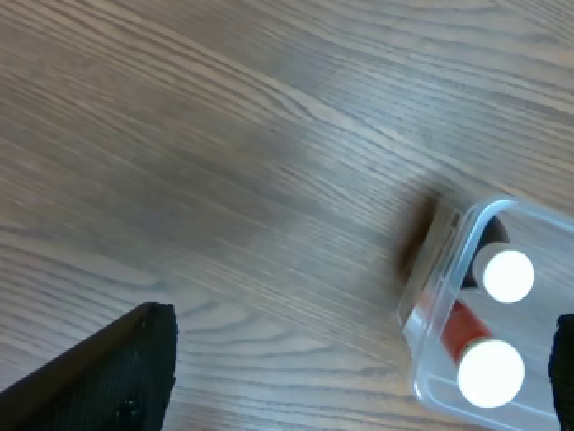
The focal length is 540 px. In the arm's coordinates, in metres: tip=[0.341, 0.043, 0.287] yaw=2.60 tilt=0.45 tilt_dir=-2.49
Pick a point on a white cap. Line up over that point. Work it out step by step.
White cap: at (489, 364)
Spot straight below the gripper: (287, 172)
Offset right in the picture ≈ 0.095 m
Offset up in the picture ≈ -0.085 m
Picture right, in the arm's axes = (cos(yaw), sin(yaw)) = (cos(2.60), sin(2.60)) = (-0.857, 0.516)
Picture up, in the arm's axes = (-sin(yaw), cos(yaw)) = (-0.516, -0.857)
Move = offset right · picture right + offset up · picture up = 0.095 · (-0.857, 0.516) + (-0.085) · (-0.516, -0.857) = (-0.038, 0.122) m
New position = tip + move = (0.341, 0.043) + (-0.038, 0.122) = (0.303, 0.165) m
Length of the move = √((-0.038)² + 0.122²) = 0.128 m
Already lined up (within 0.02 m)? 0.128 ≥ 0.02, so no
